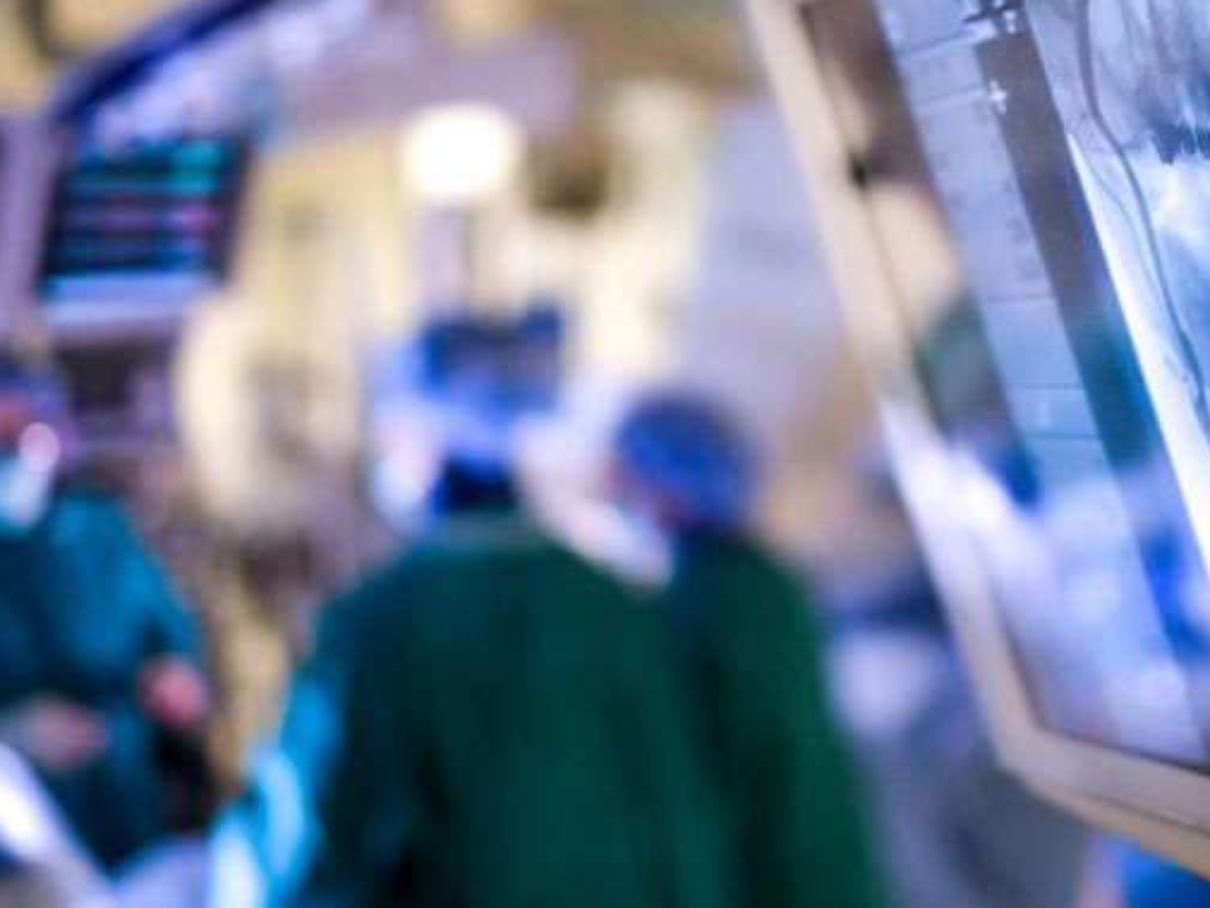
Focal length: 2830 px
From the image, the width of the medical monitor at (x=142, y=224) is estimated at 1.2 ft.
